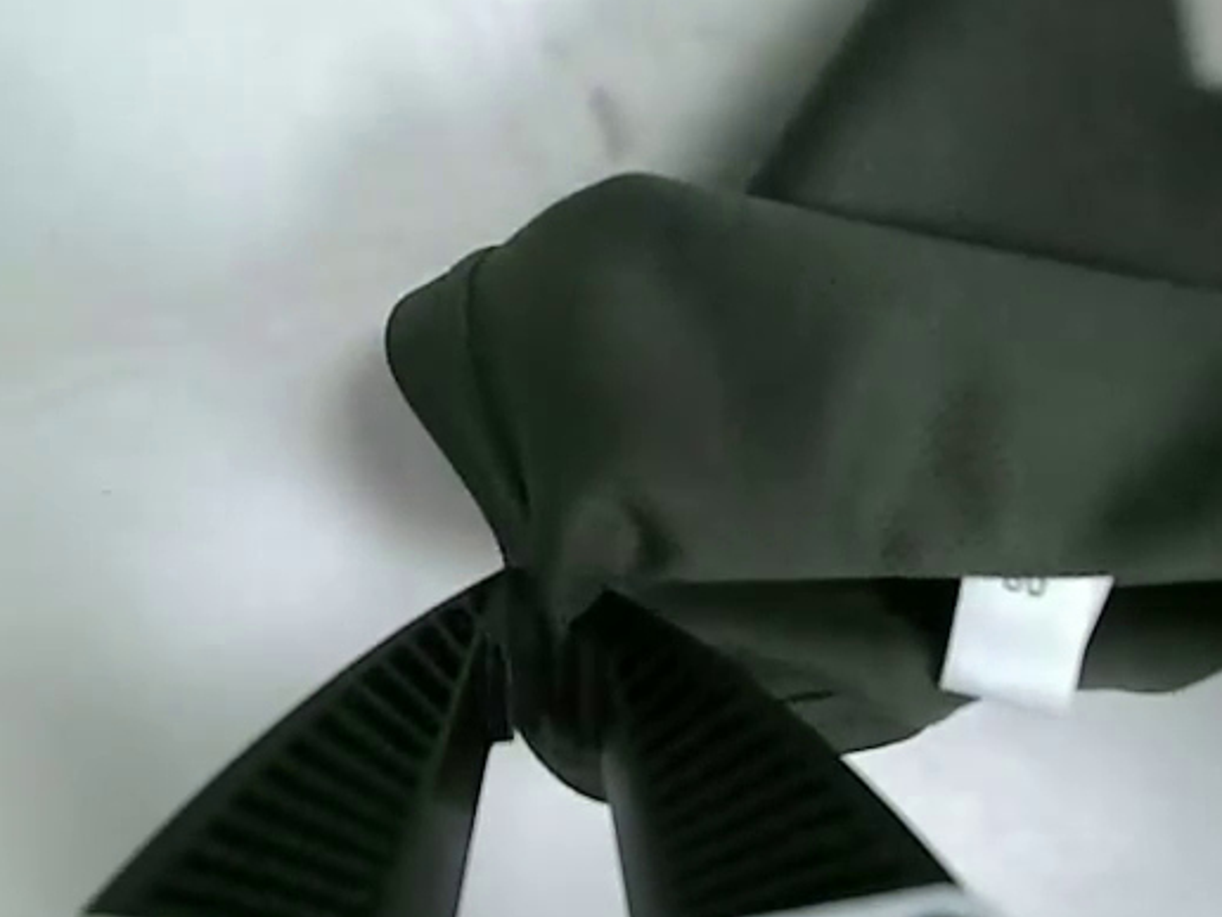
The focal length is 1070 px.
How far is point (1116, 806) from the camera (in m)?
0.199
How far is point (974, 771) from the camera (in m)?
0.198
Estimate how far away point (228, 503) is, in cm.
18.9
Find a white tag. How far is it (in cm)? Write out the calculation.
Location: (1021, 638)
Edges: (953, 623), (1084, 644)
Size in the image = √((1084 - 953)² + (644 - 623)²) = 133 px
Physical size ≈ 2.0 cm
Depth = focal length · physical size / size in the image = 1070 · 2.0 / 133 = 16.1 cm
